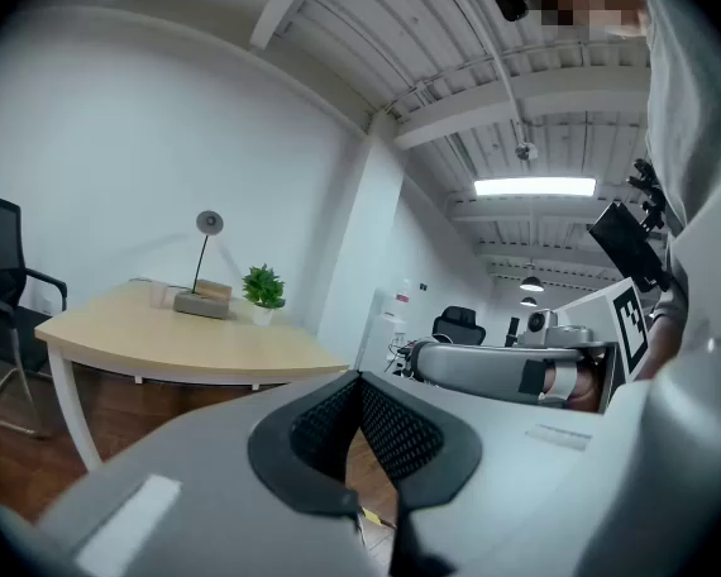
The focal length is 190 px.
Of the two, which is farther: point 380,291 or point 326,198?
point 380,291

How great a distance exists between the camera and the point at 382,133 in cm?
156.9

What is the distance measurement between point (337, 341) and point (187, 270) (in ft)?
4.115

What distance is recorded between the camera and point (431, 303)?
311.9cm

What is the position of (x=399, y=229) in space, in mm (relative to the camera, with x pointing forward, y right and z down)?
(2269, 479, -727)

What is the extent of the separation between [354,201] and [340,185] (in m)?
0.295

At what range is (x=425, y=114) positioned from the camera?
1.399m

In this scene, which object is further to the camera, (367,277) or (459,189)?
(459,189)

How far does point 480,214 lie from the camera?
2.732 m

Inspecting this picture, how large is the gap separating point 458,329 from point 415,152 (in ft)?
7.303

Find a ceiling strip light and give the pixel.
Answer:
(534, 187)

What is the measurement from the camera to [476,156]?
1.857 meters

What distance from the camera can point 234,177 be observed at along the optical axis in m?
1.058

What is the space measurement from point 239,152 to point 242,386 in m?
1.462

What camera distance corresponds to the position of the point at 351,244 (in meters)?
1.546

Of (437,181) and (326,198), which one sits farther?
(437,181)

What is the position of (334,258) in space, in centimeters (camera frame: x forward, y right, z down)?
(152.0, -21.0, -24.2)

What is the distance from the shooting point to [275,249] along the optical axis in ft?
4.476
